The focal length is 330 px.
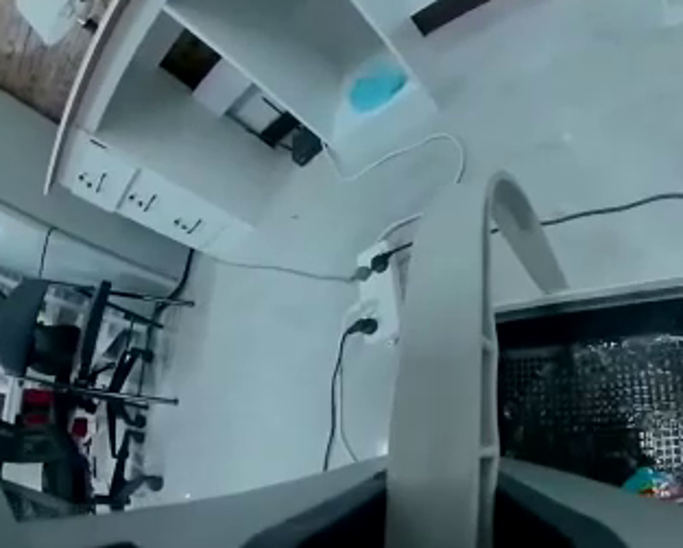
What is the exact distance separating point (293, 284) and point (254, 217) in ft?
1.563

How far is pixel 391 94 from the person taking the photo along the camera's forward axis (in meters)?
0.838

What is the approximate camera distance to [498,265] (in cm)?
53.9

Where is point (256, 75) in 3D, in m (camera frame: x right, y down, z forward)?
(-0.232, -0.488, 0.791)

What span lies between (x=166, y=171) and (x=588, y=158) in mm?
1223

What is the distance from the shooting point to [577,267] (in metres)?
0.434

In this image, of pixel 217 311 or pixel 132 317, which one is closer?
pixel 217 311

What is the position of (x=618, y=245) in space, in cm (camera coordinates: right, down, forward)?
(41.8, -4.9, 39.3)

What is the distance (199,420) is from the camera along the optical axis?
3.690ft

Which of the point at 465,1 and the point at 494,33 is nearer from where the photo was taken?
the point at 494,33

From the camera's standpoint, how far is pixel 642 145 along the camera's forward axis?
1.335 feet

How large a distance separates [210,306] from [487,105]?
3.961 ft

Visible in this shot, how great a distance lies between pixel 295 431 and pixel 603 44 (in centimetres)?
117.5

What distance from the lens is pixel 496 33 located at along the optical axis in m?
0.809

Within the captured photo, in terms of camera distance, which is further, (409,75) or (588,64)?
(409,75)

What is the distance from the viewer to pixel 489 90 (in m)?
0.727

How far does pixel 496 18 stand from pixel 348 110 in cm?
57.6

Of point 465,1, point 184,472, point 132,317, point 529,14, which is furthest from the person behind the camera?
point 132,317

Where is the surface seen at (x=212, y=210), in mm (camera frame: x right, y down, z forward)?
(-481, -231, 1256)

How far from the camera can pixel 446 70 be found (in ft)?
2.910

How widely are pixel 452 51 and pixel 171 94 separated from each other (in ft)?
3.380

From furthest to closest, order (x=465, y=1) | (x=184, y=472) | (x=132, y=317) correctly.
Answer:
(x=132, y=317) → (x=184, y=472) → (x=465, y=1)

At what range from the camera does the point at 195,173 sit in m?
1.195
